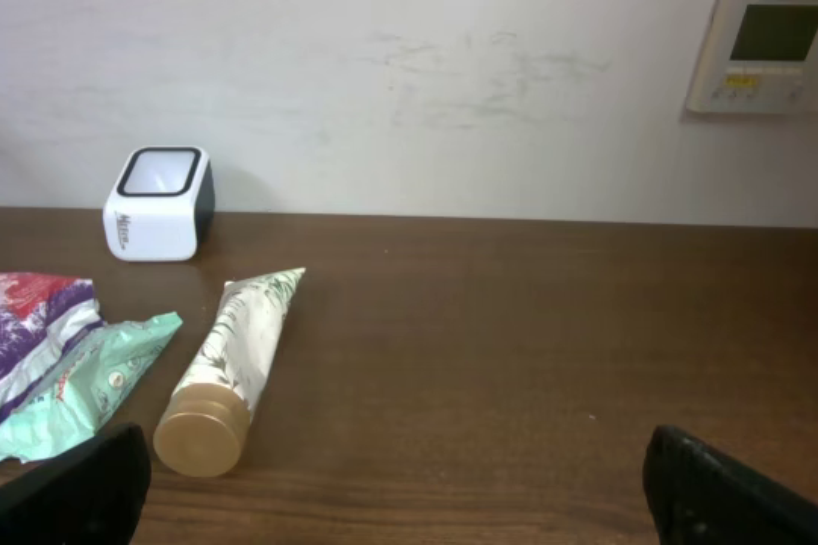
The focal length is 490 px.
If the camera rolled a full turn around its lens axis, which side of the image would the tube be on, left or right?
left
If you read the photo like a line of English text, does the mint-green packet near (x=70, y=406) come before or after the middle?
before
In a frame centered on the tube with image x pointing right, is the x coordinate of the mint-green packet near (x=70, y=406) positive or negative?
negative
